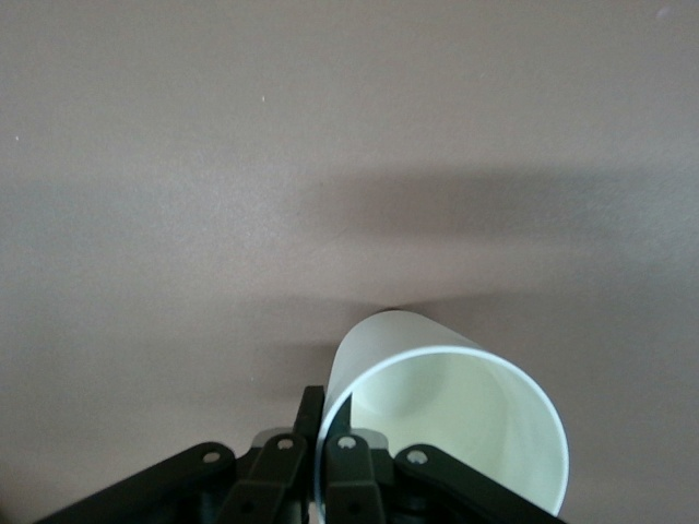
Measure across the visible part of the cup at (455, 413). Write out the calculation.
Actual size ≈ 7.0 cm
Edges: (323, 418), (554, 410)
Size in the image = sqrt((554 - 323)^2 + (418 - 410)^2) = 231 px
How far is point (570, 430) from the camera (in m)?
0.209
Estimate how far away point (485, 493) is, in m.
0.098
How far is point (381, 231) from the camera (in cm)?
20.1
